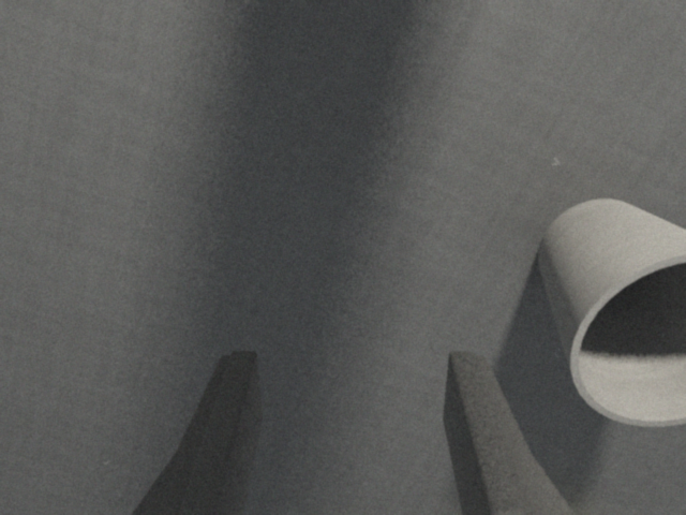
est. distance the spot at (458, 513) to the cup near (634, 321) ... 18.6 cm.
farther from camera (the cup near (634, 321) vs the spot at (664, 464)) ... The spot at (664, 464).
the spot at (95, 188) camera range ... 26.8 cm.
